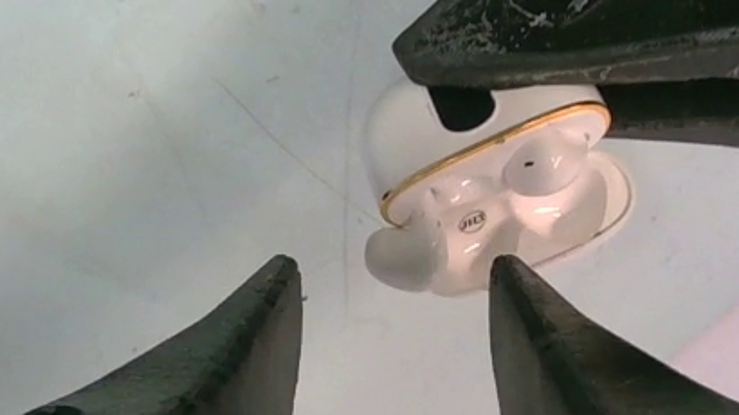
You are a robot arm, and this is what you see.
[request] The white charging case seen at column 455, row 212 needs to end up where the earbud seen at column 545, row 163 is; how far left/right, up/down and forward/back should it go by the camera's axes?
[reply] 1.8 cm to the right; 1.0 cm up; 0.8 cm back
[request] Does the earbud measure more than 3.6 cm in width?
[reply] No
